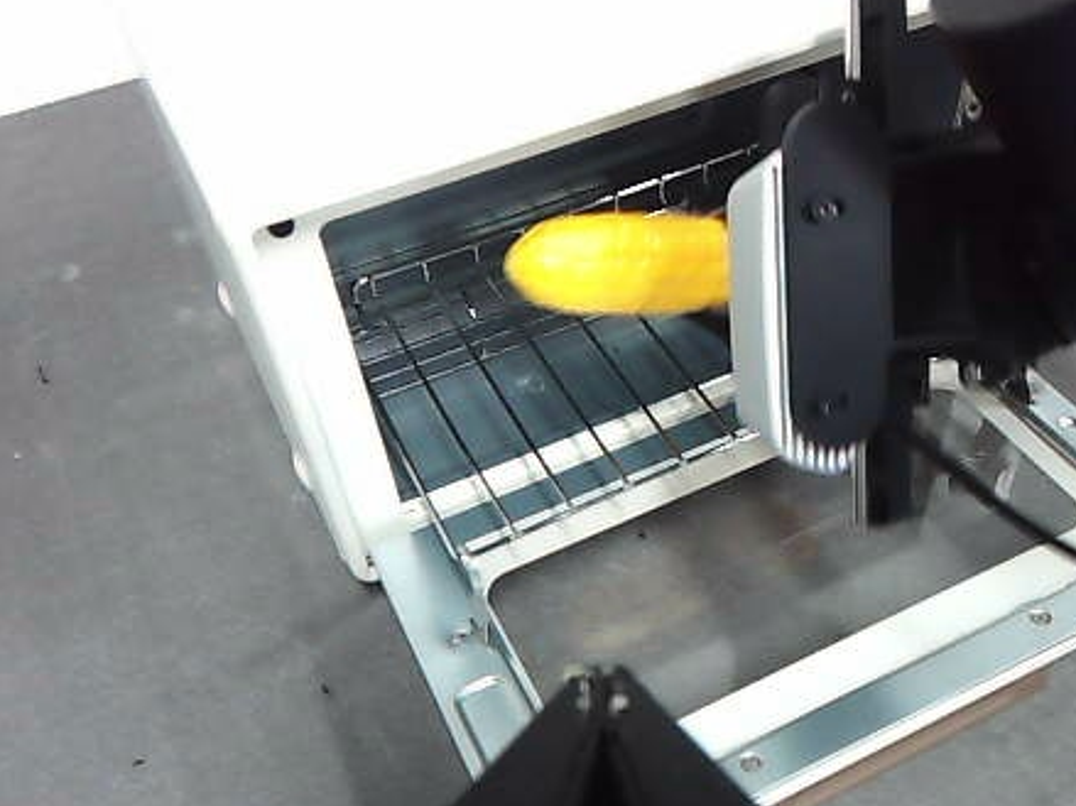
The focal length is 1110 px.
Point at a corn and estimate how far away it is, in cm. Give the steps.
Position in the image: (623, 263)
Opposite edges: (616, 211), (616, 314)
Apparent span = 314 - 211 = 103 px
True span: about 3.1 cm
Distance = focal length * true span / apparent span = 1110 * 3.1 / 103 = 33.4 cm
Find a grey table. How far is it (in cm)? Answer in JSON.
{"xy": [18, 505], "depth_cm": 51.2}
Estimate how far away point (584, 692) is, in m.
0.121
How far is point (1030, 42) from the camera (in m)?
0.202
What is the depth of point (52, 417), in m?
0.548
